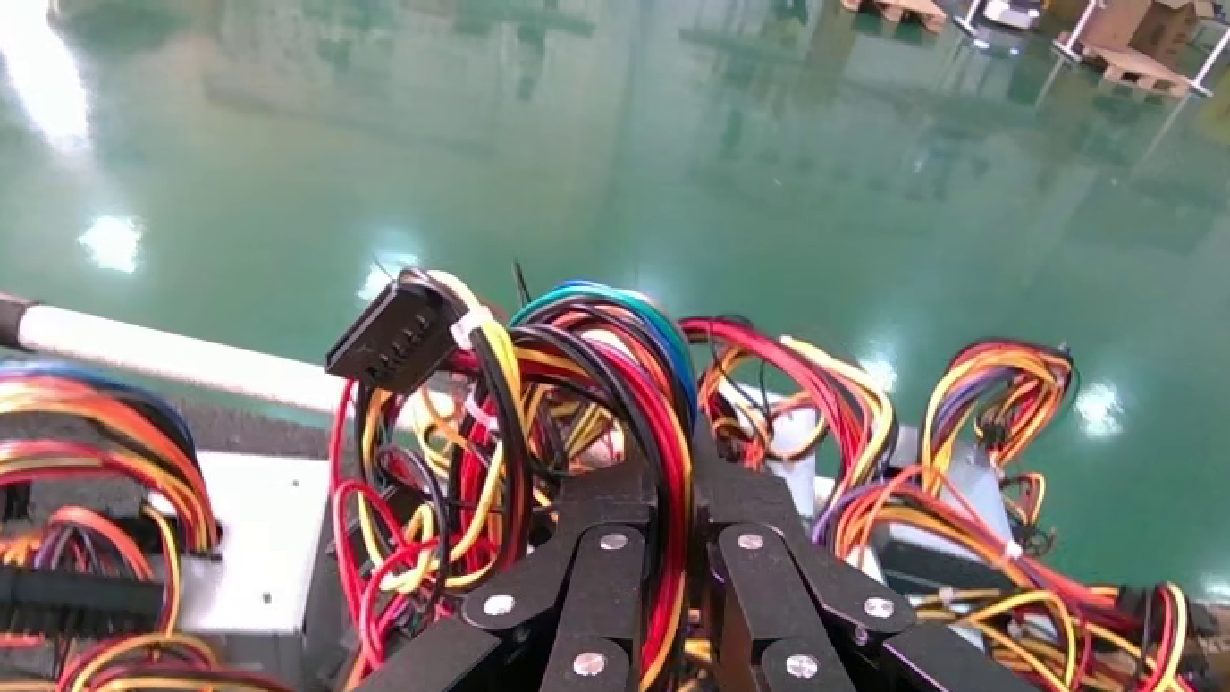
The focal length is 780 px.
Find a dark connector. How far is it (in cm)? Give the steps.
Pixel: (54, 603)
Edges: (60, 638), (64, 572)
Apparent size = sqrt((64 - 60)^2 + (638 - 572)^2) = 66 px
True size: about 2.1 cm
Distance from the camera = focal length * true size / apparent size = 780 * 2.1 / 66 = 24.8 cm
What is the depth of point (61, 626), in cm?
24.2
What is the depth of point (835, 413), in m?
0.332
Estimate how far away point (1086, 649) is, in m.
0.285
